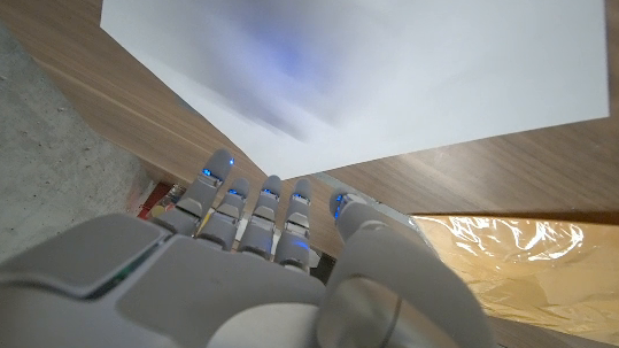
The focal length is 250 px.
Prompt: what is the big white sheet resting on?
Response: it's resting on a brown wood-grain surface.

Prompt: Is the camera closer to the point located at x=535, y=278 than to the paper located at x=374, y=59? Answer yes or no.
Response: No

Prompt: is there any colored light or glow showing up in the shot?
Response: yes, a blue glow

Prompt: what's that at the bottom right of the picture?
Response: a shiny yellowish-tan package

